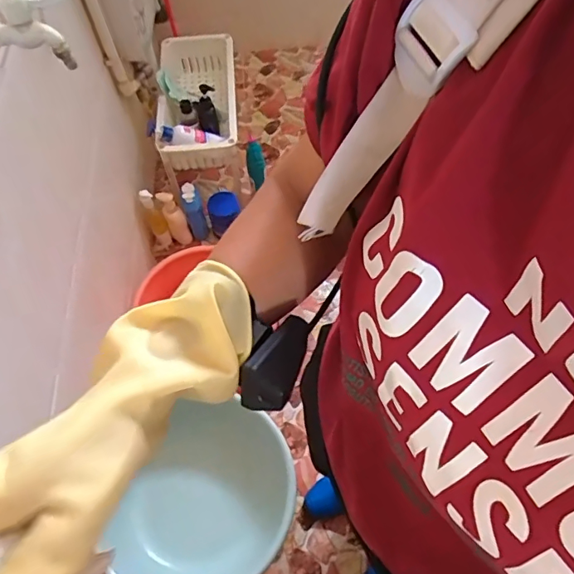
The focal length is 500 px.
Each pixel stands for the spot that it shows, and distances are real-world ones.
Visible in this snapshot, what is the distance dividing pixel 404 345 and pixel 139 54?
4.517 feet

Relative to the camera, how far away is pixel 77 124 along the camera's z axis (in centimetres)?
121.1

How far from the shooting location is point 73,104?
45.84 inches

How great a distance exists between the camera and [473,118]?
19.4 centimetres

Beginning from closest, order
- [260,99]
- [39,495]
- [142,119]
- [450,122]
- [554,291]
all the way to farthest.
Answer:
[554,291] < [450,122] < [39,495] < [142,119] < [260,99]

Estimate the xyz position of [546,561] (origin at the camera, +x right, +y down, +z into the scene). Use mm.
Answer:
(109, 115, 210)

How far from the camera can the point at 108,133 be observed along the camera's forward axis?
133.2cm

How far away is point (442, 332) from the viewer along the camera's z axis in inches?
9.10

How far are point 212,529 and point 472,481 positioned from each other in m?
0.801

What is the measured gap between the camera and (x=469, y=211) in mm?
208

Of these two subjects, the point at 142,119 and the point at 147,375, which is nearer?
the point at 147,375

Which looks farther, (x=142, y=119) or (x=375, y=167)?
(x=142, y=119)

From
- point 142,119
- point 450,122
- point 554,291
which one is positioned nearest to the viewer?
point 554,291

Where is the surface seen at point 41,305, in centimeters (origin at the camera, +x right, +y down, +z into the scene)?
(-64.0, 4.9, 130.2)

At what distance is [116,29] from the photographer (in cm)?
121.6

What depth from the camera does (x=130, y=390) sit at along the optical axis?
0.861 feet

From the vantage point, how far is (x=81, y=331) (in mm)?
1394

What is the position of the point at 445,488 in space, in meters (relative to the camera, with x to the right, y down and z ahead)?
(0.079, 0.101, 0.250)

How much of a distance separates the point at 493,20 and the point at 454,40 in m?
0.016

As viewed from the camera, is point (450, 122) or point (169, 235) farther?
point (169, 235)

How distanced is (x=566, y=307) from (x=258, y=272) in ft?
0.658

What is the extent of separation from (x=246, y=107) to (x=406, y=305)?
180.3cm

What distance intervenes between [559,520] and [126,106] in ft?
4.753
